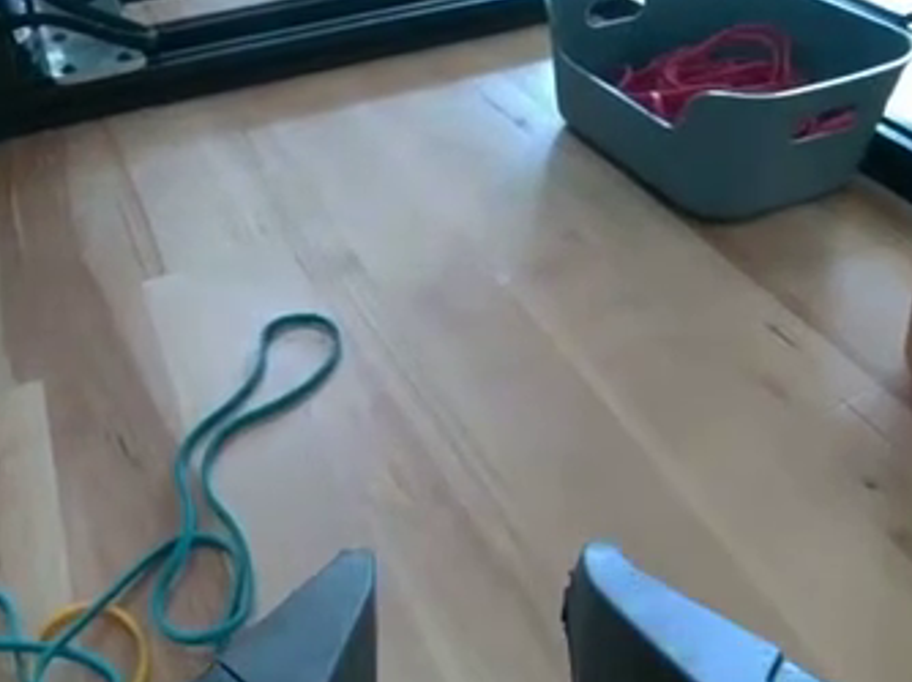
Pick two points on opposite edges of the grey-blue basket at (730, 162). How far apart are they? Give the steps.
Real size ~ 15.9 cm
Edge pixels: (551, 14), (863, 151)
Size in the image = sqrt((863 - 551)**2 + (151 - 14)**2) = 341 px
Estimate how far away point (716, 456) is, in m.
0.277
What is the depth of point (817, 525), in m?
0.255
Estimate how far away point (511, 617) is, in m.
0.239
